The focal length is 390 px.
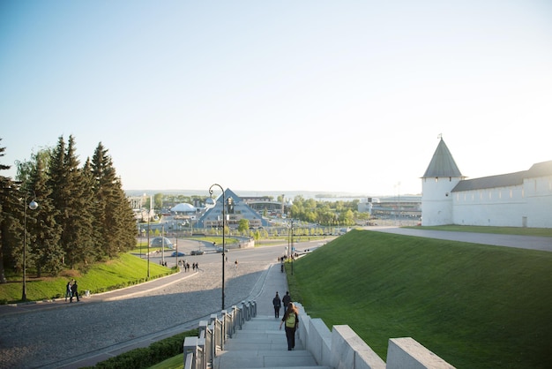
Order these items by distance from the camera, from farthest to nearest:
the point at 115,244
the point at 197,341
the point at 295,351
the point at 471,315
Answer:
the point at 115,244 → the point at 471,315 → the point at 295,351 → the point at 197,341

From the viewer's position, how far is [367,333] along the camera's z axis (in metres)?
13.8

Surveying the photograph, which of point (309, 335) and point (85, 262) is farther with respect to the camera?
point (85, 262)

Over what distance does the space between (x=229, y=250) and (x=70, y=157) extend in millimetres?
41396

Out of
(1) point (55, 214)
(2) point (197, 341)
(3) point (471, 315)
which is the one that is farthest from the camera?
(1) point (55, 214)

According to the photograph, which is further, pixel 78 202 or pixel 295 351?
pixel 78 202

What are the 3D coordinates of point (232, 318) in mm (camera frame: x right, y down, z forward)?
(-1436, 4395, 12969)

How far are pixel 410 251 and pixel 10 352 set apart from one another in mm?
21568

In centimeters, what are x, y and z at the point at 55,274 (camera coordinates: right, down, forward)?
(-1613, 663, 2891)

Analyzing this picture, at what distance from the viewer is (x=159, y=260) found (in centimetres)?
5581

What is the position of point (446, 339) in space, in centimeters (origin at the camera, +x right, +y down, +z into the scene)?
(535, 485, 1236)

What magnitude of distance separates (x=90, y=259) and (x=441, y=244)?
26082 mm

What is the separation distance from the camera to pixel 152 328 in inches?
771

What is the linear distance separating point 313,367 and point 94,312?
19.9 m

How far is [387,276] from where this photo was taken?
23047 mm

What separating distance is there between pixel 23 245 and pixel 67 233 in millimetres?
4207

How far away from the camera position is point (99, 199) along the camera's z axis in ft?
127

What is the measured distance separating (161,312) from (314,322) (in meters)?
17.0

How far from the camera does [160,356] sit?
13.8 meters

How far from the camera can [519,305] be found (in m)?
12.4

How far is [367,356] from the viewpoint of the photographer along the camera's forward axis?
4.97 meters

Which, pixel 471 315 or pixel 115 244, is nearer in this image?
pixel 471 315

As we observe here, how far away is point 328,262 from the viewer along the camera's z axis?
36.5 metres
